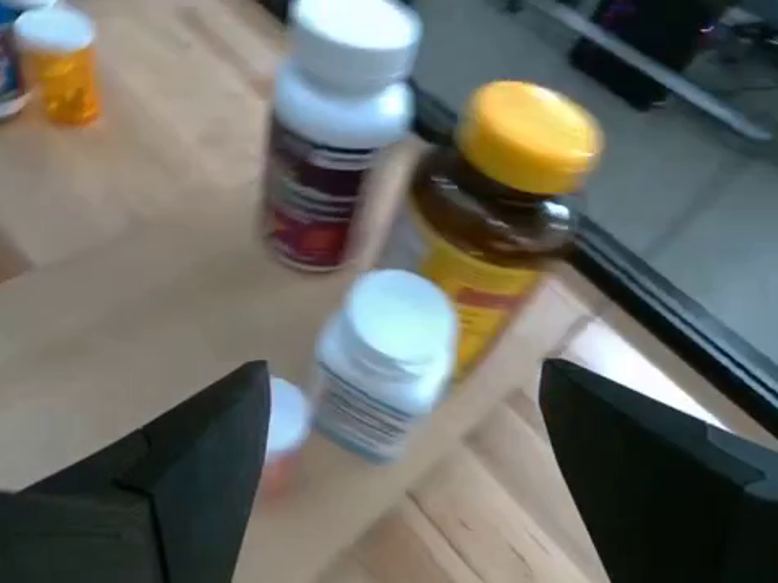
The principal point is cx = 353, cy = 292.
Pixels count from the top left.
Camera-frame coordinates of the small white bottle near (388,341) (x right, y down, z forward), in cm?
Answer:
(0.8, 1.6, 17.6)
